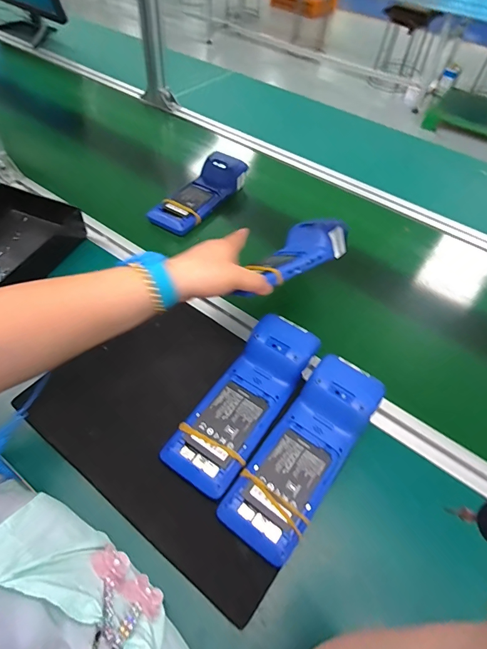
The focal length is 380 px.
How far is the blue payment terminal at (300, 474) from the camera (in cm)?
41.1
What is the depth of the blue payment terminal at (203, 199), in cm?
71.2
